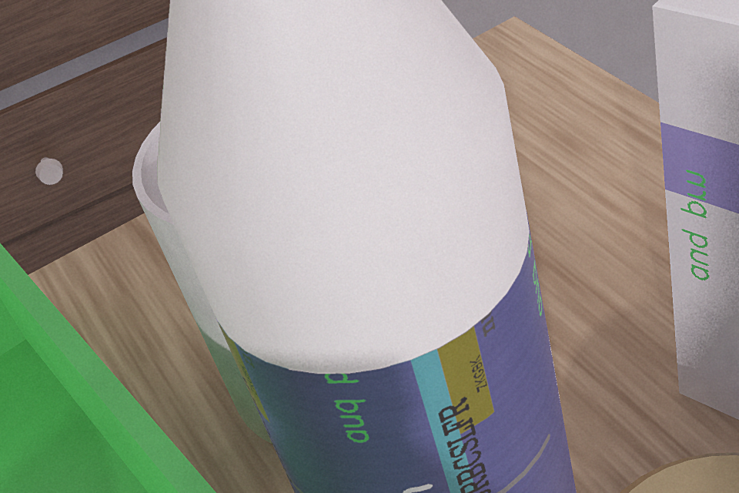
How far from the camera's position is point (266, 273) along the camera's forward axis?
22.3 cm

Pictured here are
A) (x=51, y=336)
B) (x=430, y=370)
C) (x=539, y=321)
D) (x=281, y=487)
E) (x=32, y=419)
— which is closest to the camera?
(x=430, y=370)

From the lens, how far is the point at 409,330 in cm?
23.3

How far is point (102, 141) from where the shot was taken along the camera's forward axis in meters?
1.224

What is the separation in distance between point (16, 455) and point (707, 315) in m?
0.266

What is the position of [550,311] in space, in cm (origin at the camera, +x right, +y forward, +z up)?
(7.0, 44.5, -2.5)

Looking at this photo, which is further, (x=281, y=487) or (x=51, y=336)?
(x=281, y=487)

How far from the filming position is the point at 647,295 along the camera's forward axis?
1.443 ft

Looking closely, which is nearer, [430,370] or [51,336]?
[430,370]

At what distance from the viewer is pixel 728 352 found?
14.53 inches

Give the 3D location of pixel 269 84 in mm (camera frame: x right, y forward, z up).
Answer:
(-18, 206, 29)

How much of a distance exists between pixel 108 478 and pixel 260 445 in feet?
0.192

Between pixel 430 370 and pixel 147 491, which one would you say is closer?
pixel 430 370

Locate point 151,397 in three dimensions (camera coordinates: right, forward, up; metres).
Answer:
(-0.087, 0.460, -0.060)

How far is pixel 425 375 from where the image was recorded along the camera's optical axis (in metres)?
0.242

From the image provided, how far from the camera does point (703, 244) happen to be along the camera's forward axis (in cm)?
34.4

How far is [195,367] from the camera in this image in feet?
1.530

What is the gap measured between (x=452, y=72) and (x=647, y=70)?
158.8 cm

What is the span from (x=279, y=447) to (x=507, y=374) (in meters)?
0.061

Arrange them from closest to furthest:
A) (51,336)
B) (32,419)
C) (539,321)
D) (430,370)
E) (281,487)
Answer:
1. (430,370)
2. (539,321)
3. (51,336)
4. (281,487)
5. (32,419)

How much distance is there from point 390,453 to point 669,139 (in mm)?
131

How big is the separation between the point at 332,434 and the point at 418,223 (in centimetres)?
6.2

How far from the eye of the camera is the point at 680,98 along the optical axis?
31.3 cm
